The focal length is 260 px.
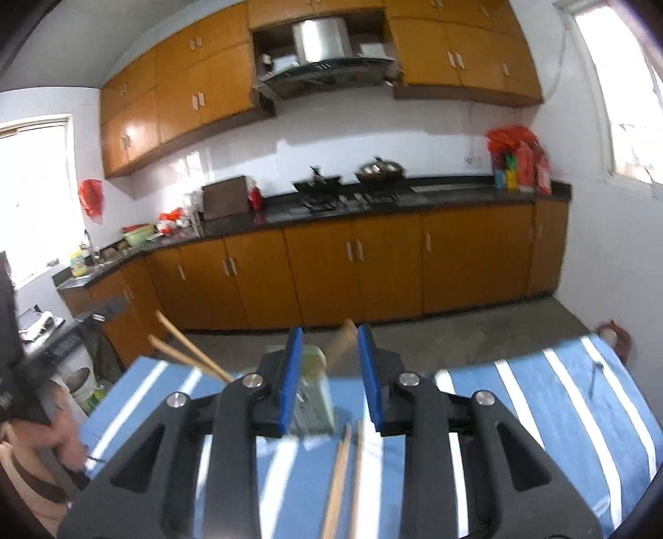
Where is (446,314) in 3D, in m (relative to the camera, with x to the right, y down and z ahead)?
(0.783, 0.294, 1.581)

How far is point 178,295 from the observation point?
64.33 inches

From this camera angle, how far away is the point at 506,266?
1.342 meters

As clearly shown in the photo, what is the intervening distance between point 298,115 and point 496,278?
5.853ft

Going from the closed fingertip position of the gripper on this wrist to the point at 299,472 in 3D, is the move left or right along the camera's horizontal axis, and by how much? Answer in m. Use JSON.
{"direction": "left", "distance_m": 0.046}

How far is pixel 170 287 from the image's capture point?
1.612m

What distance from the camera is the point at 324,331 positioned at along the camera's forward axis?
164.4cm

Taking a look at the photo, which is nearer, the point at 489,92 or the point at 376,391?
the point at 376,391

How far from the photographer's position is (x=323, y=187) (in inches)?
57.50

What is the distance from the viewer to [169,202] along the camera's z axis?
6.470 ft

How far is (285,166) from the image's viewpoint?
178.8 cm

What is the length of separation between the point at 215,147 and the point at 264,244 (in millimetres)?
1079

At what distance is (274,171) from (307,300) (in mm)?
1016

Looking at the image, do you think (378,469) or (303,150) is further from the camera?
(303,150)

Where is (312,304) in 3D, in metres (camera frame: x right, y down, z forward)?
(-0.108, 0.209, 1.560)

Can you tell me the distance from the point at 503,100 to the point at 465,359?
1.861 metres

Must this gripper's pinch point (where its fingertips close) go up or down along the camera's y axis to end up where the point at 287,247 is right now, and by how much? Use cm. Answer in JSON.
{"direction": "up", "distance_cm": 16.6}

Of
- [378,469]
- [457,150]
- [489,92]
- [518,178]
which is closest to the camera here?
[378,469]

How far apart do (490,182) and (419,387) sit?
6.982 ft

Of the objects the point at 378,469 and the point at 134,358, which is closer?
the point at 378,469

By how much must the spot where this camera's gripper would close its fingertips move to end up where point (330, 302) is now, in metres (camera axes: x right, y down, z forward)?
(0.000, 0.157, 1.415)

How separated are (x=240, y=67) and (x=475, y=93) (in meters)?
1.594

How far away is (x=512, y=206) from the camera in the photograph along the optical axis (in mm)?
1198

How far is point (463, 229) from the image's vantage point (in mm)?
1291

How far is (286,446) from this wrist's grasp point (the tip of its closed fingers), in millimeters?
320

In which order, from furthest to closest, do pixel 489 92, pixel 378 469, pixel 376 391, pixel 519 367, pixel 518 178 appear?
pixel 518 178 > pixel 489 92 > pixel 519 367 > pixel 378 469 > pixel 376 391

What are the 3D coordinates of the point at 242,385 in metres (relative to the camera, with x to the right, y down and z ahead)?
(-0.030, 0.040, 0.078)
